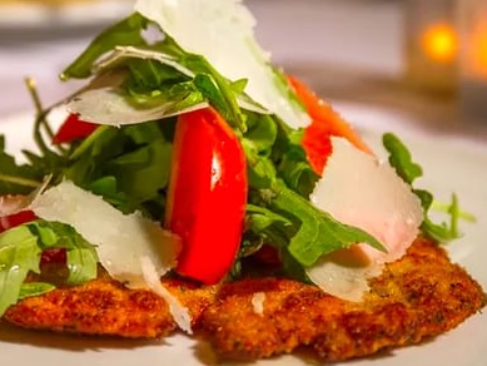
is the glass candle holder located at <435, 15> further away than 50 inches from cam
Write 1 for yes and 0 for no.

0

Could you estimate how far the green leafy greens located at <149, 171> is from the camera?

Roughly 23.5 inches

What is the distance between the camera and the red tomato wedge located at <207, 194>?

Roughly 22.7 inches

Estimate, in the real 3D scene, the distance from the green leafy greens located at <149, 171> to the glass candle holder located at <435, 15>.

Roughly 12.3 inches

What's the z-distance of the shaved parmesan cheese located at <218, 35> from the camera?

Roughly 24.0 inches

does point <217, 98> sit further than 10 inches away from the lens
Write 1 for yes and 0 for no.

1

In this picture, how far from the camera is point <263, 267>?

Roughly 23.4 inches

